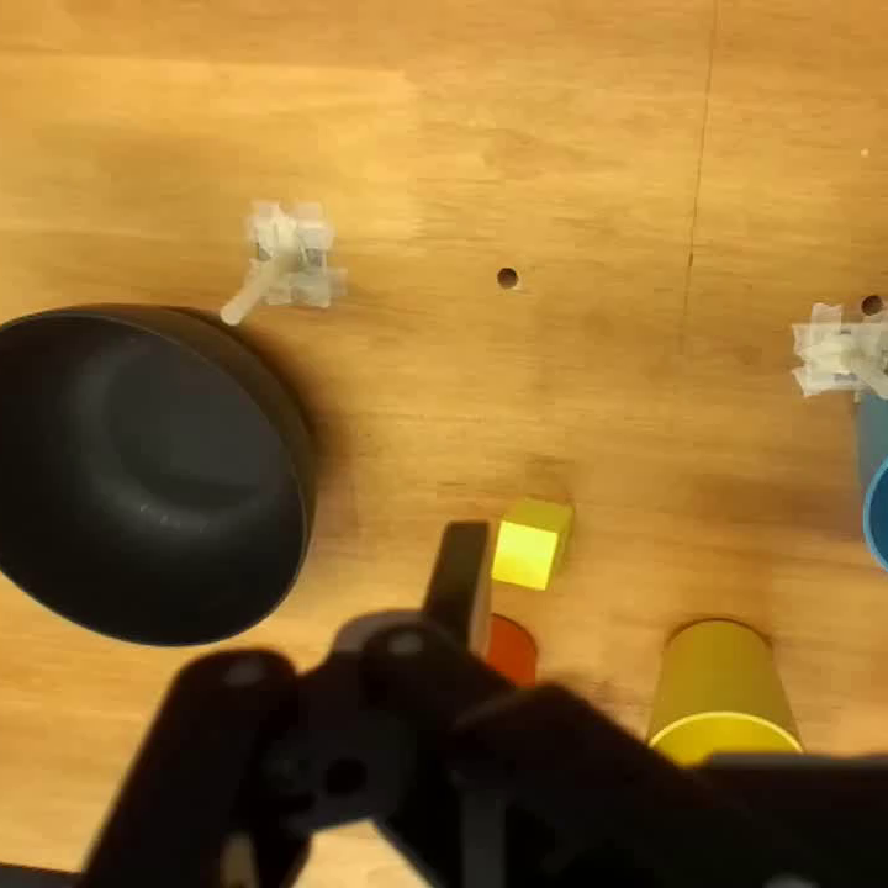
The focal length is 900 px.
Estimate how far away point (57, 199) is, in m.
0.416
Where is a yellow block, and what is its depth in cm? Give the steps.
Pixel: (532, 542)
Edge pixels: (522, 587), (540, 499)
Apparent span = sqrt((540 - 522)^2 + (587 - 499)^2) = 90 px
Physical span ≈ 4.4 cm
Depth = focal length * physical span / apparent span = 900 * 4.4 / 90 = 44.0 cm
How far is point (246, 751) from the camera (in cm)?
9.4
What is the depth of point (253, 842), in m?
0.090
